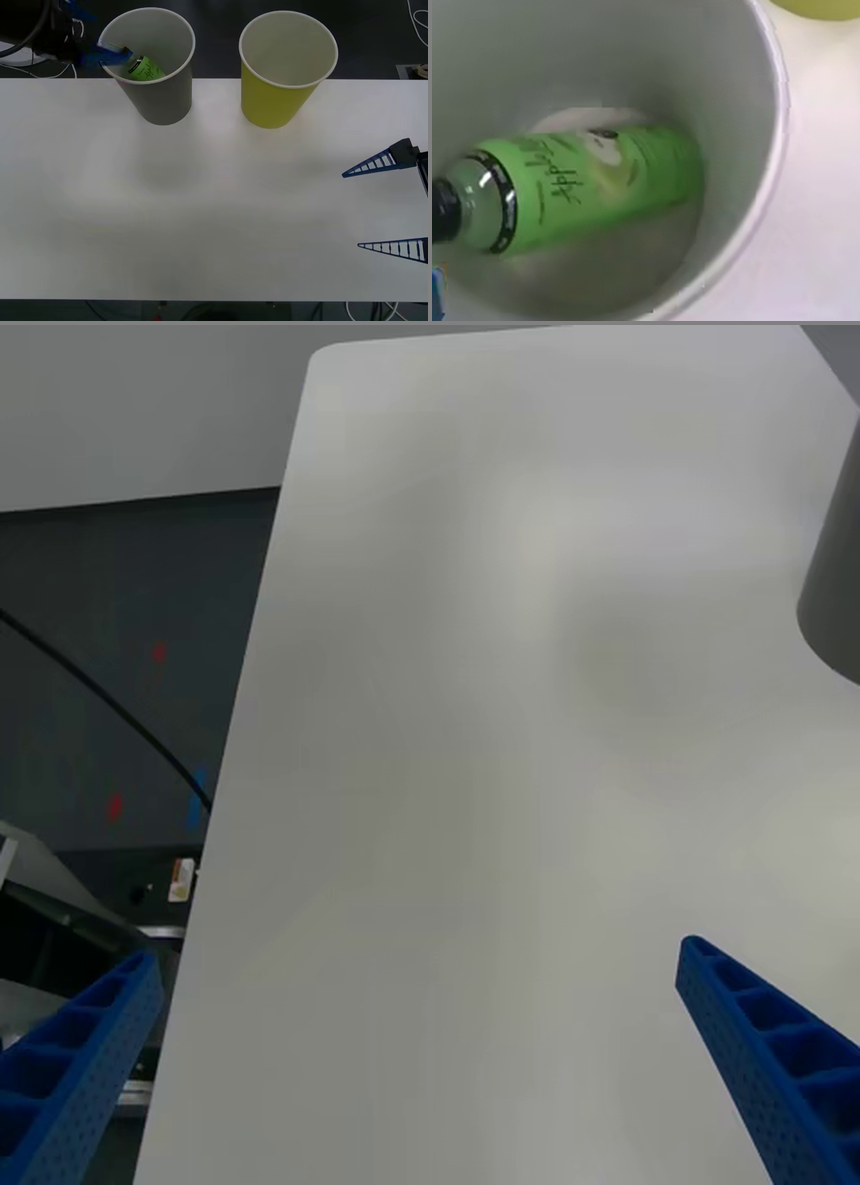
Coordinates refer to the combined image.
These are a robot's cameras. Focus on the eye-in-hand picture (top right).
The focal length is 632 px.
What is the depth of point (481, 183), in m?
0.348
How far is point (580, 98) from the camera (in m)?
0.474
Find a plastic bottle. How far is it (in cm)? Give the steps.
Pixel: (561, 190)
Edges: (535, 133), (552, 242)
Apparent size = √((552 - 535)² + (242 - 133)²) = 110 px
Real size ≈ 6.7 cm
Depth = focal length · real size / apparent size = 632 · 6.7 / 110 = 38.5 cm
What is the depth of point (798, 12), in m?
0.522
